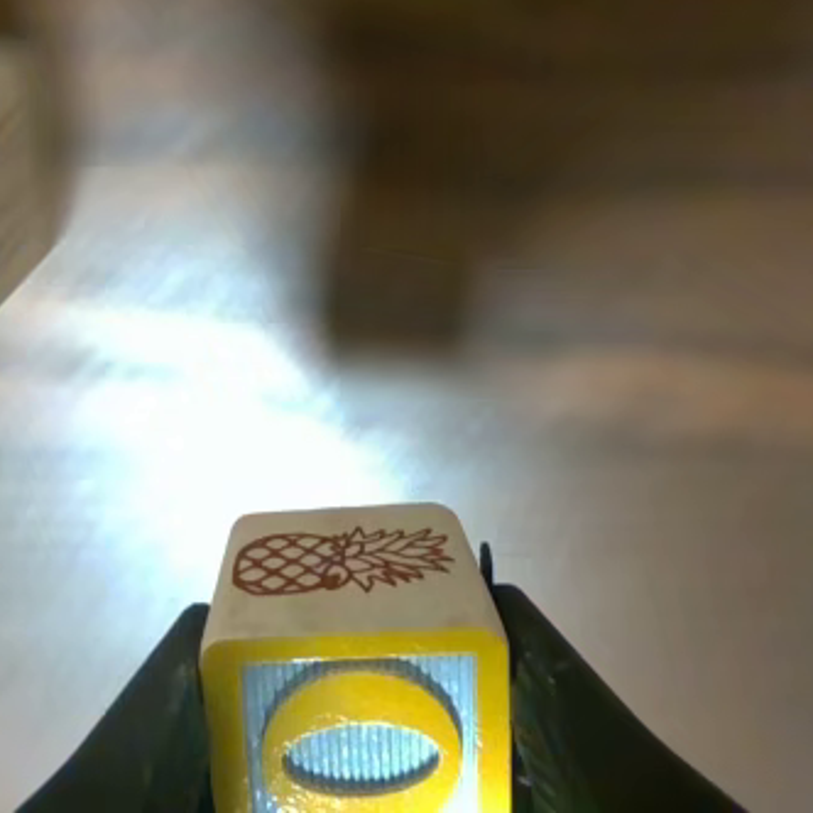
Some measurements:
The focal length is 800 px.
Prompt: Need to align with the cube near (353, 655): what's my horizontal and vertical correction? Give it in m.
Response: Right 0.002 m, then up 0.013 m

